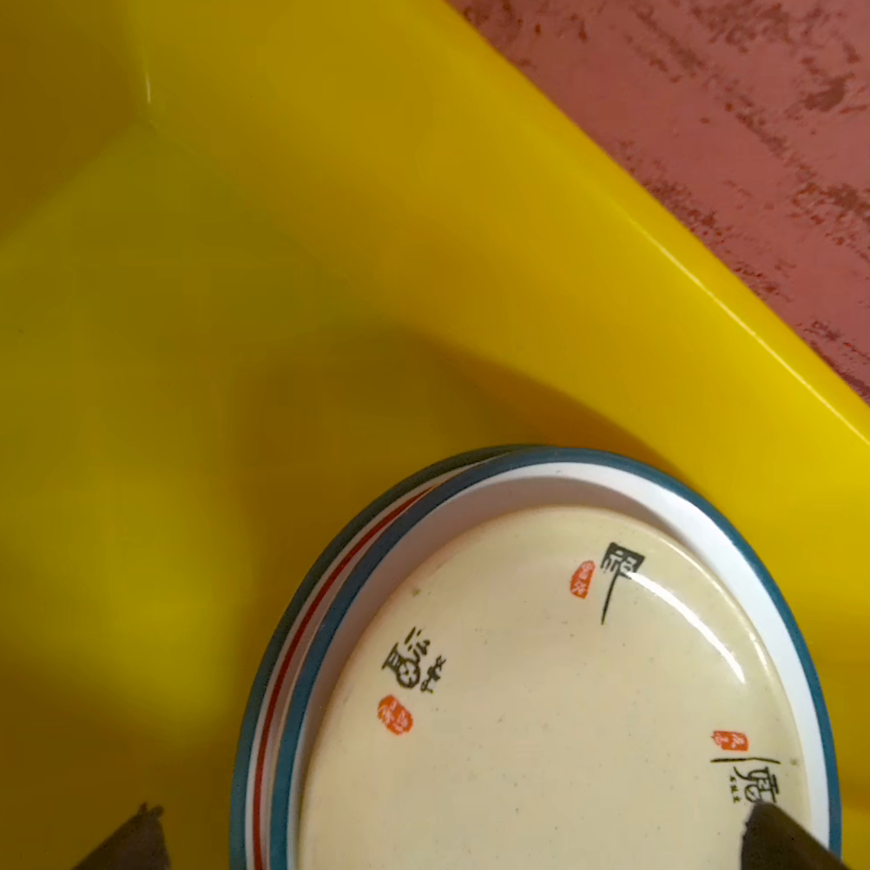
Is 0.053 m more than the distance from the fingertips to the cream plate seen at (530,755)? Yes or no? No.
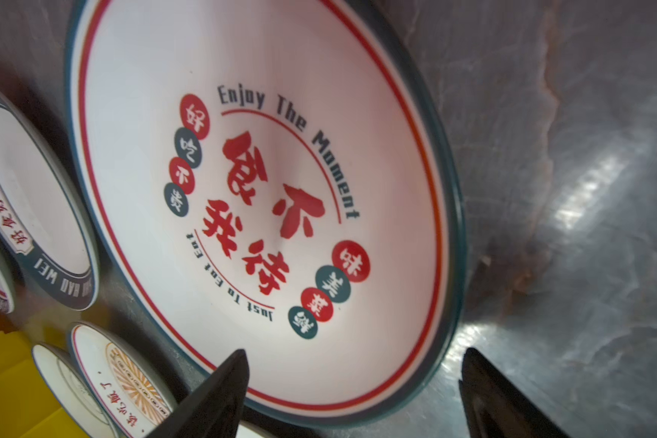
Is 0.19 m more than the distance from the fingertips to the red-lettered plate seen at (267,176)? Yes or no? Yes.
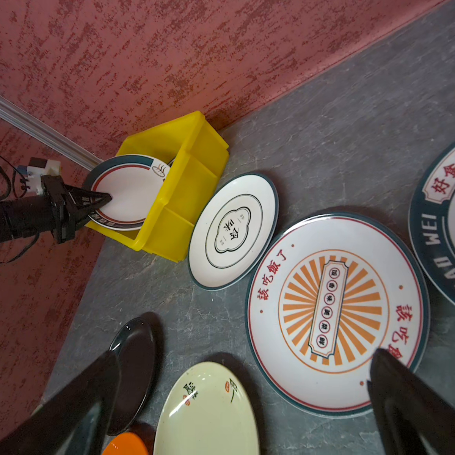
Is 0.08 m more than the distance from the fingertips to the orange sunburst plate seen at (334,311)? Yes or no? No.
